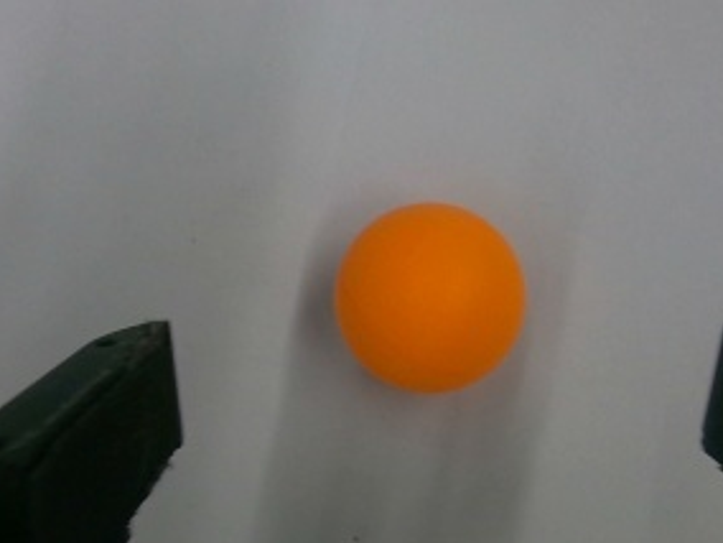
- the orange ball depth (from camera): 4 inches
